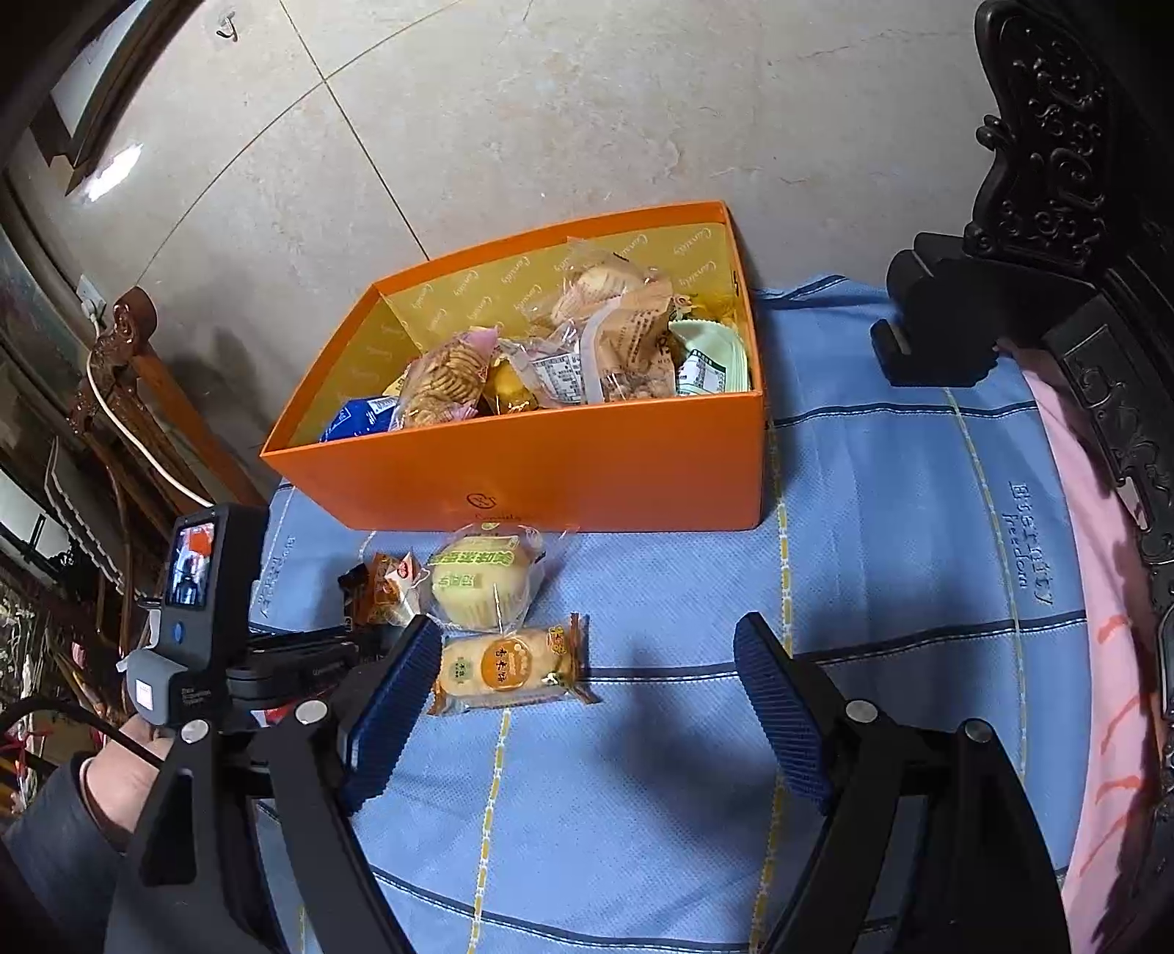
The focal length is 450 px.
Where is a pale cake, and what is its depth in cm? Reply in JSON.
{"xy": [480, 583], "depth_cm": 23.6}
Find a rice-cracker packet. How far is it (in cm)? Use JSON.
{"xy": [511, 665], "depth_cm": 23.4}
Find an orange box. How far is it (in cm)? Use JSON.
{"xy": [550, 468], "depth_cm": 22.7}
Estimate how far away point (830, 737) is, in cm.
6.7
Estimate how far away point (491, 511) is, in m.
0.28
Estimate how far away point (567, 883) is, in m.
0.18
